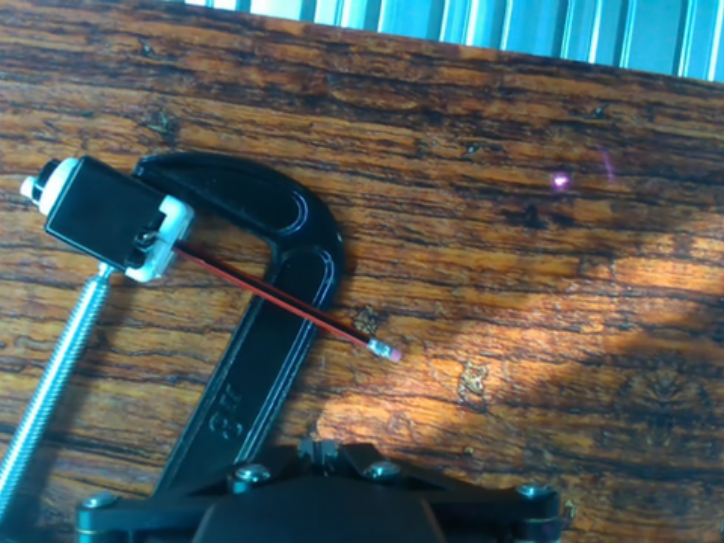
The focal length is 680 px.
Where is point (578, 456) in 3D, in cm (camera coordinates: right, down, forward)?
(13.6, 11.7, 44.0)

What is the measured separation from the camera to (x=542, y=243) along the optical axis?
0.436 m

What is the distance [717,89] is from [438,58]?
181 mm

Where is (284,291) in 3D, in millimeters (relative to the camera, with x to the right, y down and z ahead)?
(-47, 12, 407)

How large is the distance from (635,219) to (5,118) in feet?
1.292

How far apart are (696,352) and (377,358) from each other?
0.203 m

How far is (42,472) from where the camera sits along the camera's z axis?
40.7 cm

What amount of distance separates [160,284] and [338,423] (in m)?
0.139

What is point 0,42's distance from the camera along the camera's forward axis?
0.400m

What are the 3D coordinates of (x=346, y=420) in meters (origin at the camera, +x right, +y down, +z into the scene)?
(-0.010, 0.093, 0.425)

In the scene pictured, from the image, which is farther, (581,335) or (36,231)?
(581,335)

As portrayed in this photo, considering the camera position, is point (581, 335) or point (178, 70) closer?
point (178, 70)

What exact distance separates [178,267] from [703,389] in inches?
13.40

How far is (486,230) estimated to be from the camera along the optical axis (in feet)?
1.419

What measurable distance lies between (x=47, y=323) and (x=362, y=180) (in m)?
0.211

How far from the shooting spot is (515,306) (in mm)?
435

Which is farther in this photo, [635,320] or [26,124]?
[635,320]

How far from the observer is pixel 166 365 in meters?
0.413

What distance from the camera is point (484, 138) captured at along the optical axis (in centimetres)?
43.2

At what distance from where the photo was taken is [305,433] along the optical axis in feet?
1.387

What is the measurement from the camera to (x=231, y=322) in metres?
0.416
